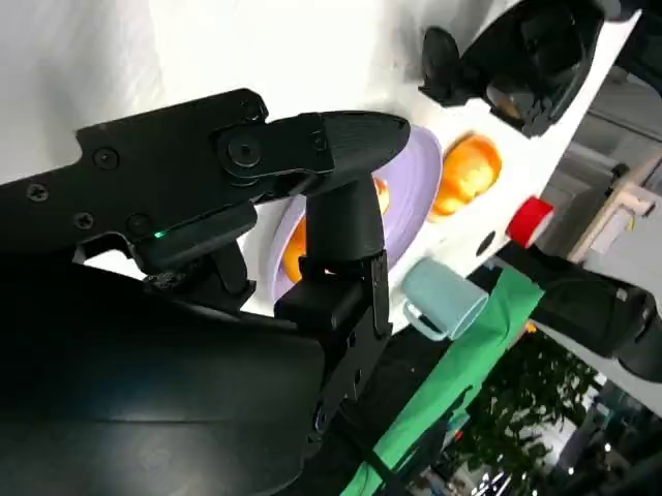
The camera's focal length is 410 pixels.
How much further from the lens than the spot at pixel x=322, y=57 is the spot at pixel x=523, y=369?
roughly 4.22 metres
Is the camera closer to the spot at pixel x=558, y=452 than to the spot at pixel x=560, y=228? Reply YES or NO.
NO
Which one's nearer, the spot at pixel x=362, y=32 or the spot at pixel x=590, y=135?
the spot at pixel x=362, y=32
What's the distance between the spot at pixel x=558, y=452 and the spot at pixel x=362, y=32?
roughly 5.36 metres
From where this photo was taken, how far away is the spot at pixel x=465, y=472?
roughly 4.48 metres
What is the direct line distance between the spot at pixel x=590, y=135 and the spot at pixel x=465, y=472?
roughly 3.88 metres
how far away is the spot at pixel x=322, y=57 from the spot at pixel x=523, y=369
roughly 4.94 metres
